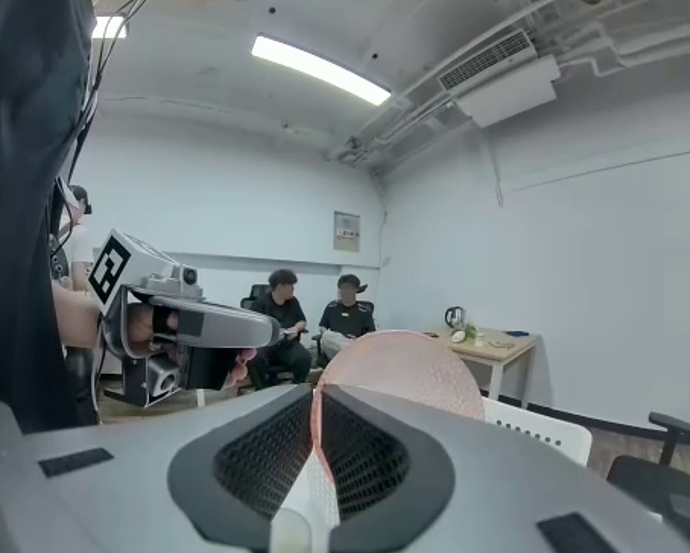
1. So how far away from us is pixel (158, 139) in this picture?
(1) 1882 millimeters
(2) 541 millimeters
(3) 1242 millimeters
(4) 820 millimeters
(1)
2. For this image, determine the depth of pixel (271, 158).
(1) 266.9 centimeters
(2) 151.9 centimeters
(1)
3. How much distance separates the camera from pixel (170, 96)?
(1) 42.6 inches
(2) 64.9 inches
(2)
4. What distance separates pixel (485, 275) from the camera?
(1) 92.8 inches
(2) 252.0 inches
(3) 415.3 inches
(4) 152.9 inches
(1)
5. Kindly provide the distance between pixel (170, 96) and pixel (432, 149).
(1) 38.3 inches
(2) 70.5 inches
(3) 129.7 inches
(3)
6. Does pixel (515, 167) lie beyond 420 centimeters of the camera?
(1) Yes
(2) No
(2)
